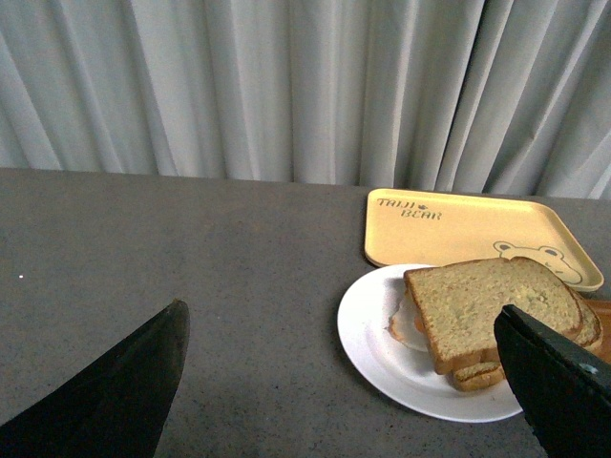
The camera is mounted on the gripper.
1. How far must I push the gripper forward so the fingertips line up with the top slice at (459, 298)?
21.2 centimeters
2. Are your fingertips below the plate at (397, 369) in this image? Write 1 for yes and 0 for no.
0
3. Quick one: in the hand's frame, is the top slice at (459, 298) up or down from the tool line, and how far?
down: 16.9 centimeters
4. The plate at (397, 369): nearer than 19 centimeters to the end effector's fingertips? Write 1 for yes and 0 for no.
0
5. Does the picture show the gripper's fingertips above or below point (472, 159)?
below
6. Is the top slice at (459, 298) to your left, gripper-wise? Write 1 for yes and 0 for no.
0
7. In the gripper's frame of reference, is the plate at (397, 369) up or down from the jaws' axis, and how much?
down: 22.6 centimeters
